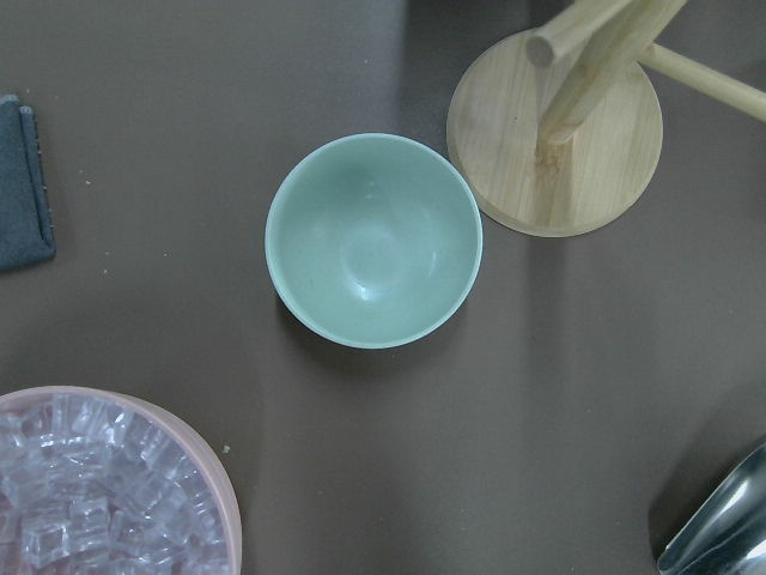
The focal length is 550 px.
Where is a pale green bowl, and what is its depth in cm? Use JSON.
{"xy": [375, 240], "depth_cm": 39.1}
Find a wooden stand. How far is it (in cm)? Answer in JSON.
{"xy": [557, 133], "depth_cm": 36.8}
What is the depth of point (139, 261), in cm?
40.6
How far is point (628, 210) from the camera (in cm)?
39.2
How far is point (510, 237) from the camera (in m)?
0.39
